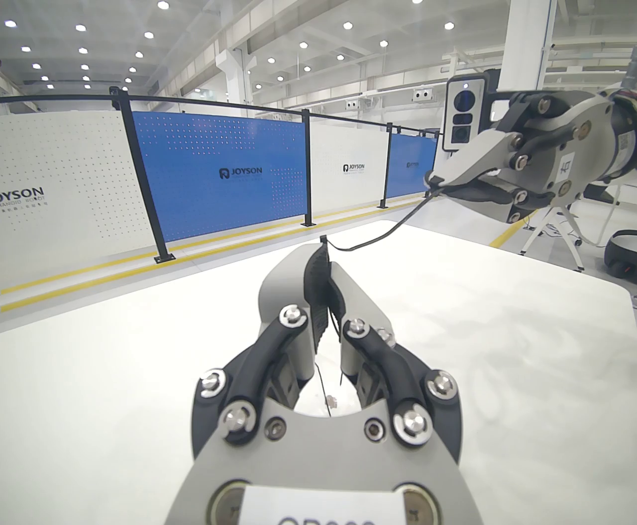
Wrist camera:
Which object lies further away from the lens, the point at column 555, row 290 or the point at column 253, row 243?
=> the point at column 253, row 243
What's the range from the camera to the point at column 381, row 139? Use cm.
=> 317.4 cm
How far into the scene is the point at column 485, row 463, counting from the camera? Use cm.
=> 16.8 cm
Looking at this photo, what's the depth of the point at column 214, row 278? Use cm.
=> 44.2 cm
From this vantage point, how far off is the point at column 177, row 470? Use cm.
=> 16.1 cm
